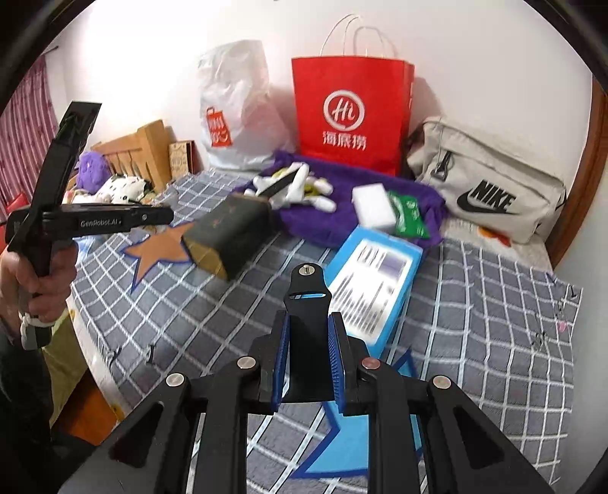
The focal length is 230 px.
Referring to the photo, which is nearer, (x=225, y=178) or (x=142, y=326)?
(x=142, y=326)

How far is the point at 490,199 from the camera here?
32.3 centimetres

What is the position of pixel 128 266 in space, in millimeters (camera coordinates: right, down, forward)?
(-323, 13, 329)

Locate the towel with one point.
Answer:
[342,224]

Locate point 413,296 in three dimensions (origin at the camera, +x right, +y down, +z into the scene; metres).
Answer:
(0.132, 0.047, 0.273)

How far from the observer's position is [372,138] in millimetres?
398

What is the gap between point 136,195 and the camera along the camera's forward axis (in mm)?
981

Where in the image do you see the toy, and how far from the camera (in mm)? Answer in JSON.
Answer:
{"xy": [296, 186], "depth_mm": 387}

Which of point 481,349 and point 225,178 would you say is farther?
point 225,178

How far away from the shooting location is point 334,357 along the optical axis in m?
0.089

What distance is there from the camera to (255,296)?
0.286m

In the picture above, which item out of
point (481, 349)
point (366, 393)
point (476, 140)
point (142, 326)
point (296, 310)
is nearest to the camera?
point (366, 393)

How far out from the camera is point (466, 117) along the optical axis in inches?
13.97

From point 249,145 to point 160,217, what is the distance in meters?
0.339

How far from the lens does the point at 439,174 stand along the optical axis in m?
0.369

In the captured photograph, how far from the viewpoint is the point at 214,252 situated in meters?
0.267

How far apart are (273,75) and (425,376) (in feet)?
2.318

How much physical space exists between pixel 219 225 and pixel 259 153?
278 millimetres

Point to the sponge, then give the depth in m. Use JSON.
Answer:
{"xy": [374, 206], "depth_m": 0.326}

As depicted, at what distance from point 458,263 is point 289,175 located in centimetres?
32.2
